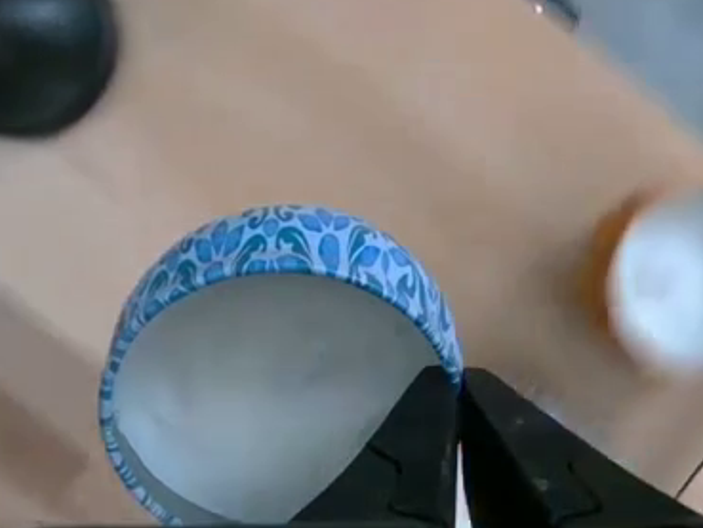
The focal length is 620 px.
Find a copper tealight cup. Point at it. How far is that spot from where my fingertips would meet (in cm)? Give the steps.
Where the fingertips would meet: pixel (465, 390), depth ≈ 10.9 cm
Copper tealight cup: pixel (698, 284), depth ≈ 19.3 cm
Ahead = object depth − fingertip depth = 19.3 − 10.9 = 8.4 cm
Right of the fingertips ≈ 8.2 cm
Down from the fingertips ≈ -1.9 cm
Straight-line distance = √(ahead² + right² + down²) = √(8.4² + 8.2² + (-1.9)²) = 11.9 cm
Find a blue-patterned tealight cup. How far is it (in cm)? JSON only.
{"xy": [271, 370], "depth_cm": 11.0}
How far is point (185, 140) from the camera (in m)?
0.210
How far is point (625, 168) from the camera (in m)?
0.216
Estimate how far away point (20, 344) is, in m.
0.352
